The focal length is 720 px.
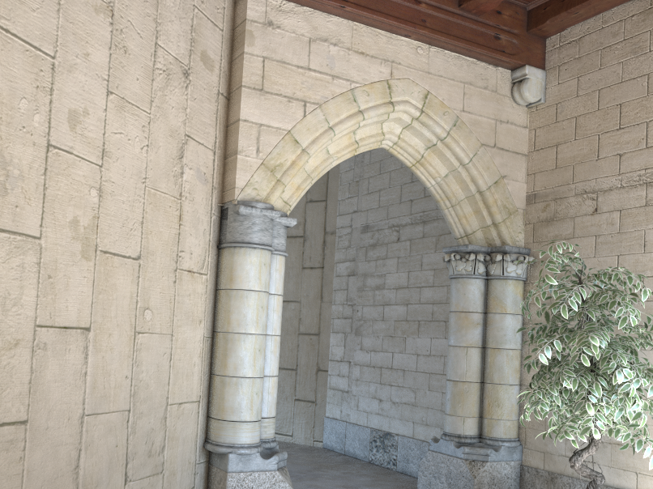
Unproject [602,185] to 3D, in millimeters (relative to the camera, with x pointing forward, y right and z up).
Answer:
(4417, 1668, 352)

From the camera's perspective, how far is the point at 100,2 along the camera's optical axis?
9.81ft

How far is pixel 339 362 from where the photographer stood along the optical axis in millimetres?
6797

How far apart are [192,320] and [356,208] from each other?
3.36m

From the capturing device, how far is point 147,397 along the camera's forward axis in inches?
130

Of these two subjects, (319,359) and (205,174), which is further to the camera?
(319,359)

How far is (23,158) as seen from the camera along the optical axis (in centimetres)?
255

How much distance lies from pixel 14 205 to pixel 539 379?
255cm

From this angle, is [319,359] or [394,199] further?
[319,359]

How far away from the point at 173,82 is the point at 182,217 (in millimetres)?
656

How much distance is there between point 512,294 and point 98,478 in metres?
2.91

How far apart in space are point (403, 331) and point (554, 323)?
2.32 m

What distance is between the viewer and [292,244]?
24.2ft

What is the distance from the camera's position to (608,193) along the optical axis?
437 centimetres

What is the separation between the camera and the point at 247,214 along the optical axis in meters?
3.85

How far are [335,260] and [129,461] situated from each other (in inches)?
162

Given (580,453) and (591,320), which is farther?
(591,320)

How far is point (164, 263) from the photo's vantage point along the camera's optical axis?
11.3 ft

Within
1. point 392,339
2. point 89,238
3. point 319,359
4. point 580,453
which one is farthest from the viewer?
point 319,359

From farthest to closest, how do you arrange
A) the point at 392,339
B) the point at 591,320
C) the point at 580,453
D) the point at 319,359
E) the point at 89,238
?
1. the point at 319,359
2. the point at 392,339
3. the point at 591,320
4. the point at 580,453
5. the point at 89,238

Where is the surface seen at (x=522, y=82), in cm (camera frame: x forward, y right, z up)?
(488, 130, 107)

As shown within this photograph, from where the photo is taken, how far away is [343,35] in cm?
431

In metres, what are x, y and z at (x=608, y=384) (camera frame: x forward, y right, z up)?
(3.40, 1.34, -0.66)
